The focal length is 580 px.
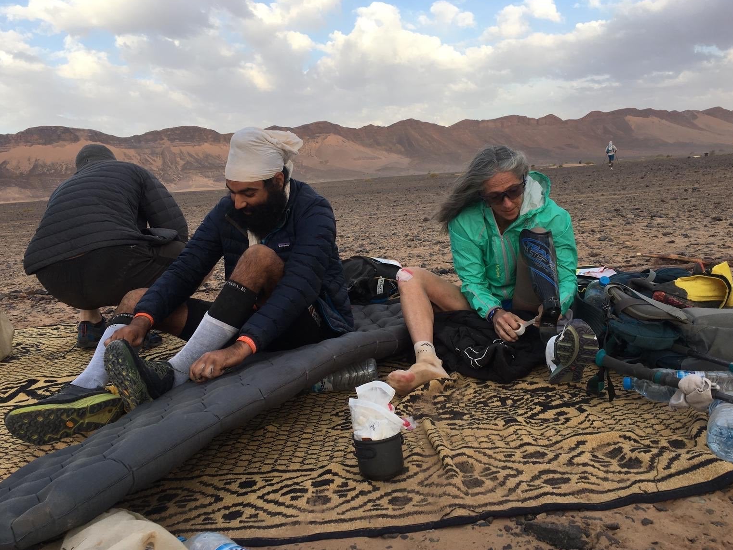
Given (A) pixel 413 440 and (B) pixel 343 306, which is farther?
(B) pixel 343 306

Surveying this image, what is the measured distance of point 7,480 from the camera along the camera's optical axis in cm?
216

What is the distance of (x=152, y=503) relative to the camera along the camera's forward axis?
2267 mm

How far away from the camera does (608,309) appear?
3049 millimetres

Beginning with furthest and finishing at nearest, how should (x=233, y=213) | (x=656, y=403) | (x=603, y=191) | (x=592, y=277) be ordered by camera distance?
1. (x=603, y=191)
2. (x=592, y=277)
3. (x=233, y=213)
4. (x=656, y=403)

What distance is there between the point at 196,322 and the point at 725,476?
8.96ft

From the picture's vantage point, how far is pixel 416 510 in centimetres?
203

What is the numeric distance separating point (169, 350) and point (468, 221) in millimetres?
2398

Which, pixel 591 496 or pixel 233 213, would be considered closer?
pixel 591 496

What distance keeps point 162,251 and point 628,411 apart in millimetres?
3194

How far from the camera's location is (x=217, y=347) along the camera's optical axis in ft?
9.67

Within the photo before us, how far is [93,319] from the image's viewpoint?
452 centimetres

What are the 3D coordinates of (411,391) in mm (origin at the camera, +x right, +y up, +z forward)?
(236, -614, 3039)

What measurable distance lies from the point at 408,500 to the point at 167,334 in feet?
10.6

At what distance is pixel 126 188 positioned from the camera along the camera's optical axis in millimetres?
4147

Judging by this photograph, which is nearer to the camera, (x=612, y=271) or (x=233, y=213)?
(x=233, y=213)

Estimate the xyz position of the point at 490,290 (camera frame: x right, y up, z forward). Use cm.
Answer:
(77, -10, 355)

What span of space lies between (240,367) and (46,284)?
6.35 ft

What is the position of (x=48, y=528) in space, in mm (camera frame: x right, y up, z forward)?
(-973, -774, 1771)

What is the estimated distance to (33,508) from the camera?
5.84 ft

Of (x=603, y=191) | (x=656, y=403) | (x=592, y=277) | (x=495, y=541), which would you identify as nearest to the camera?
(x=495, y=541)

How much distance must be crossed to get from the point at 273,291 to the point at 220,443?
769 millimetres

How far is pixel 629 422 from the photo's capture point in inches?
99.1
